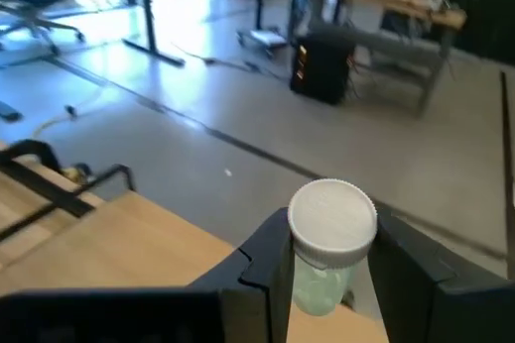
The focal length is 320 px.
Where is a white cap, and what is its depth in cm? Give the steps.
Position in the image: (331, 214)
Opposite edges: (328, 178), (337, 267)
Size in pixels = sqrt((337 - 328)**2 + (267 - 178)**2) = 89 px
Real size ~ 2.7 cm
Distance from the camera = focal length * real size / size in pixels = 320 * 2.7 / 89 = 9.7 cm
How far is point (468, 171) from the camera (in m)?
2.303
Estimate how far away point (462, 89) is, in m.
3.599
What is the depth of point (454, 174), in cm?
225.5
